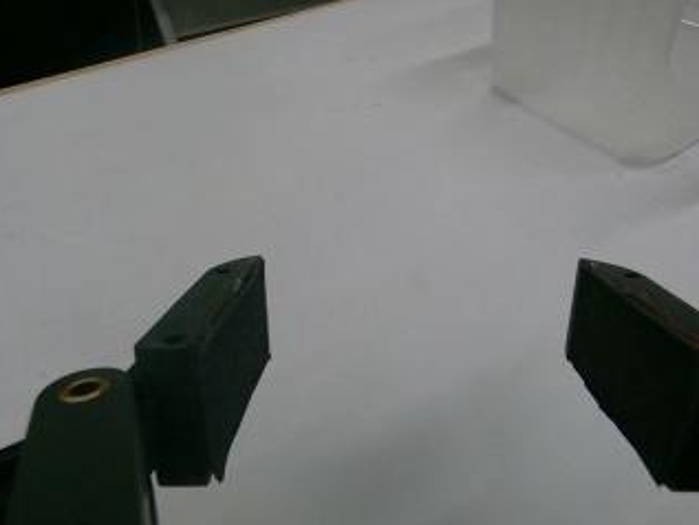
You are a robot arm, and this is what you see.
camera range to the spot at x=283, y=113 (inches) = 12.3
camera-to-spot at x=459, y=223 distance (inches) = 9.0
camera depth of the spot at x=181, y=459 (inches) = 2.8
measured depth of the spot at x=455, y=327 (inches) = 7.4
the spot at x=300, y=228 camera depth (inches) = 9.2
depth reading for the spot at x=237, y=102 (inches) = 12.9
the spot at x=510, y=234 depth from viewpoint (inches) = 8.7
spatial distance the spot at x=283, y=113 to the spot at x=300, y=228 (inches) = 4.5
